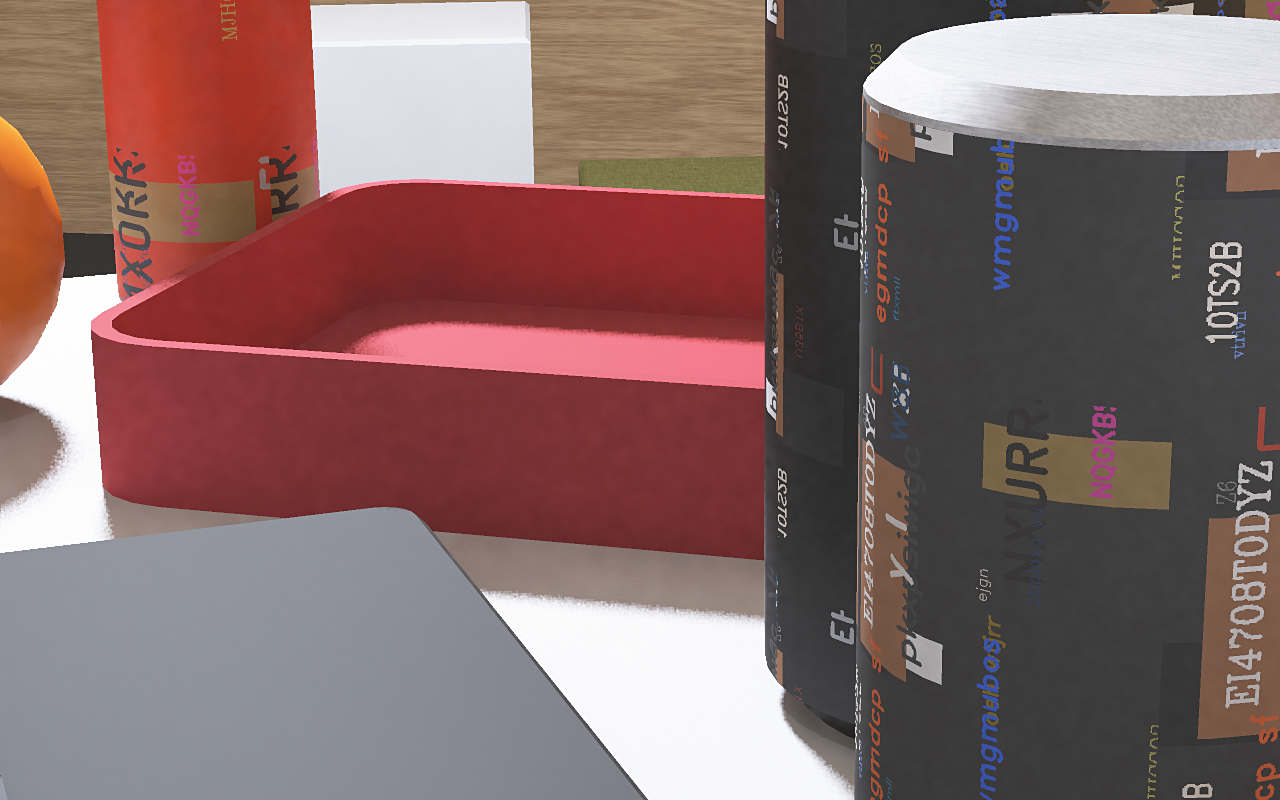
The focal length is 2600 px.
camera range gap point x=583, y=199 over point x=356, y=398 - 15 centimetres
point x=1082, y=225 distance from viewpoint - 27 centimetres
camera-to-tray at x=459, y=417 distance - 50 centimetres
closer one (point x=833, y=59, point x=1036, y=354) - point x=1036, y=354
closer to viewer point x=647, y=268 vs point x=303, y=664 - point x=303, y=664
